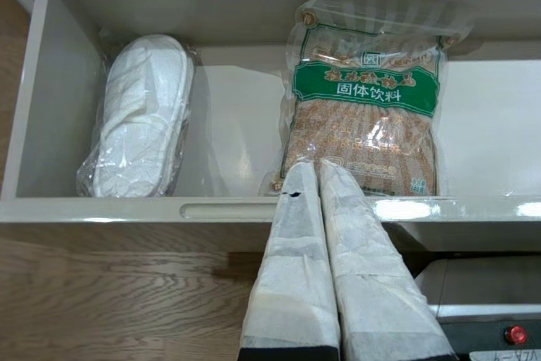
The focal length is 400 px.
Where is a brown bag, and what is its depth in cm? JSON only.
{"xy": [364, 110], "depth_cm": 51.1}
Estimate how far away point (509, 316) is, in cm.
62.5
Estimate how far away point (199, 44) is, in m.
0.596
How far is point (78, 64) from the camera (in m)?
0.504
